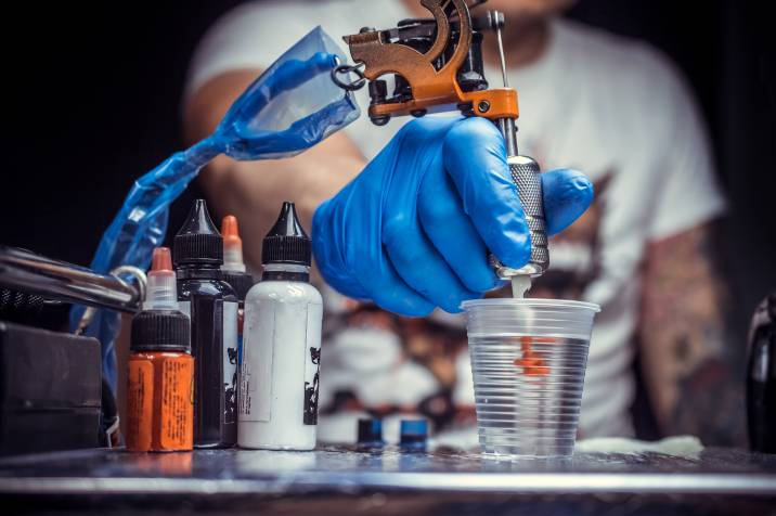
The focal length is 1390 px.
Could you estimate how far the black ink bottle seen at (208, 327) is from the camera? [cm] Roughly 72.1 cm.
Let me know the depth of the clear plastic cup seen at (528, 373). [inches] Roughly 27.1 in.
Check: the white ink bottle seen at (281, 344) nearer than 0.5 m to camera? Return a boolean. False
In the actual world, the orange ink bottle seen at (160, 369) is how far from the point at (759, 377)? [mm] Roughly 364 mm.
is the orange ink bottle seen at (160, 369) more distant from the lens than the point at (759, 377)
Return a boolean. False
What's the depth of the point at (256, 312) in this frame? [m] Roughly 0.722 m.
